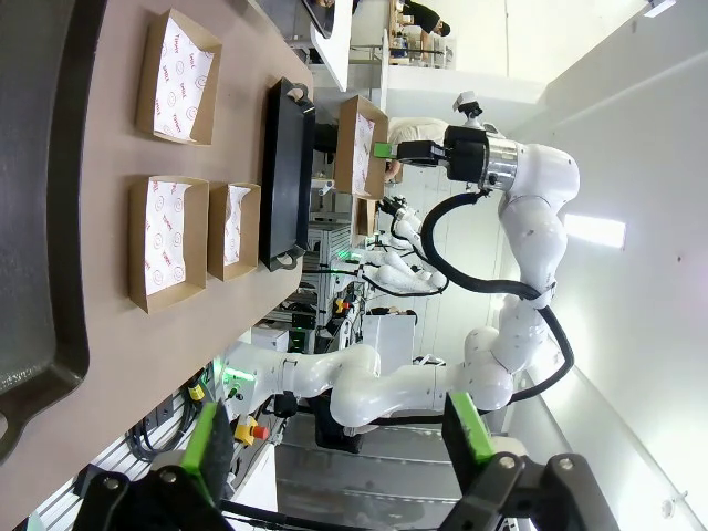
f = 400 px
Weighing the spot at pixel (659, 416) against the spot at pixel (103, 309) for camera distance, the nearer is the spot at pixel (103, 309).
Between the spot at pixel (636, 39) and the spot at pixel (185, 80), the one more in the foreground is the spot at pixel (185, 80).
Between the spot at pixel (659, 416) and the spot at pixel (103, 309), the distance is 2742 mm.
The direct distance between the spot at pixel (185, 80) and the spot at pixel (58, 434) works out to 422 mm.
The straight-line distance between the spot at pixel (83, 128) and the spot at pixel (686, 324) is 2643 mm.
